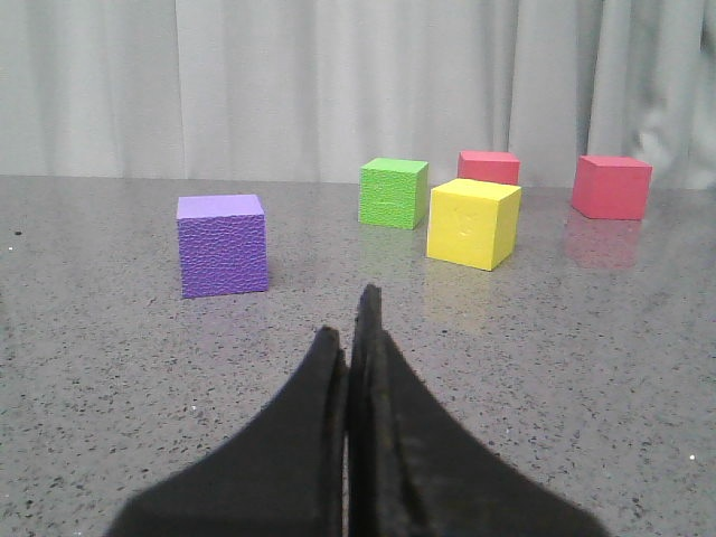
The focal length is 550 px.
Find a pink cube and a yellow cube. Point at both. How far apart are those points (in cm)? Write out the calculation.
Pink cube: pixel (493, 167), depth: about 61.5 cm
Yellow cube: pixel (473, 213), depth: about 45.3 cm
Difference across the image: about 8.2 cm
Depth difference = 61.5 - 45.3 = 16.2 cm
Straight-line distance = sqrt(difference across the image^2 + depth difference^2) = sqrt(8.2^2 + 16.2^2) = 18.2 cm
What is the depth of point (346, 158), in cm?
75.4
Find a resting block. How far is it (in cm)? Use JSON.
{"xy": [394, 185], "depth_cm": 55.8}
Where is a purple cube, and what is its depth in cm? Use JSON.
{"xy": [222, 228], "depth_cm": 38.6}
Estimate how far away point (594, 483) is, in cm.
23.4
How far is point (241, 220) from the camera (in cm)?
38.9
